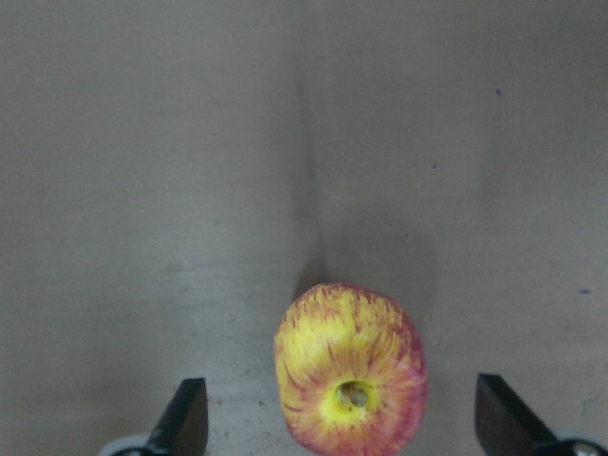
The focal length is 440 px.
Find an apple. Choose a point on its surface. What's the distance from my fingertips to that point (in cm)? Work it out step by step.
Where the fingertips would meet: at (338, 388), depth ~ 16.0 cm
Apple: at (351, 366), depth ~ 16.7 cm
Ahead = object depth - fingertip depth = 16.7 - 16.0 = 0.7 cm
Right of the fingertips ~ 0.6 cm
Down from the fingertips ~ -0.6 cm
Total distance = sqrt(ahead**2 + right**2 + down**2) = sqrt(0.7**2 + 0.6**2 + (-0.6)**2) = 1.1 cm
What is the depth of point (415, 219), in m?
0.23
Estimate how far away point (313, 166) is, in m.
0.22
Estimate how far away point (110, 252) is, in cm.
23.0
